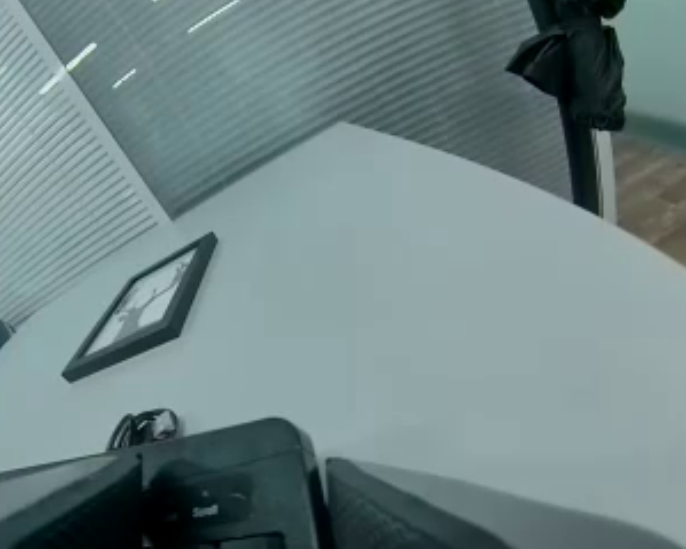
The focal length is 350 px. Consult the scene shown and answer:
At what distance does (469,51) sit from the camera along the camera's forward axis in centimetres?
69.8

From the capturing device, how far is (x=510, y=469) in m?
0.099

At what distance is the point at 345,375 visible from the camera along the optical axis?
0.157 m

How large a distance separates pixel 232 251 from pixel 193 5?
0.568 meters

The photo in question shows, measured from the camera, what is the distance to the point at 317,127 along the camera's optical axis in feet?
2.346

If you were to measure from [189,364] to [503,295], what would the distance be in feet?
0.624

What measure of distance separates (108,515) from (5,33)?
0.970m

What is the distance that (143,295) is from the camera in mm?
350

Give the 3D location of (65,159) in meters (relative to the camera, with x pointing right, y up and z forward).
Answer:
(-0.618, 0.282, 0.599)

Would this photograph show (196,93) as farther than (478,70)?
No

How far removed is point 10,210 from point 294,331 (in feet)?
3.046

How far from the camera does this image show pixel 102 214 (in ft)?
2.230

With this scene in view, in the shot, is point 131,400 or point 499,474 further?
point 131,400

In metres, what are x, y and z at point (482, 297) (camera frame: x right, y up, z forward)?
(0.065, -0.010, 0.164)

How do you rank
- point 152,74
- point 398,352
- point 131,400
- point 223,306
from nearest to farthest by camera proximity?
point 398,352 < point 131,400 < point 223,306 < point 152,74

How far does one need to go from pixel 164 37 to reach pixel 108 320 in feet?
1.949

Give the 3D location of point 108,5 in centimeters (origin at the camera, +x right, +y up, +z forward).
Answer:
(-43.0, 57.2, 49.1)

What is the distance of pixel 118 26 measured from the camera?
518 mm

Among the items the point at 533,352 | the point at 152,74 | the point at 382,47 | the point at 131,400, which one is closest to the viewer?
the point at 533,352

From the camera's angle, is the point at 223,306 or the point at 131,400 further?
the point at 223,306

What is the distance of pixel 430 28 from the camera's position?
66.2 cm

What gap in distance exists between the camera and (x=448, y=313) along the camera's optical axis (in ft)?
0.538

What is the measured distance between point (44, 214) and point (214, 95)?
52.7cm
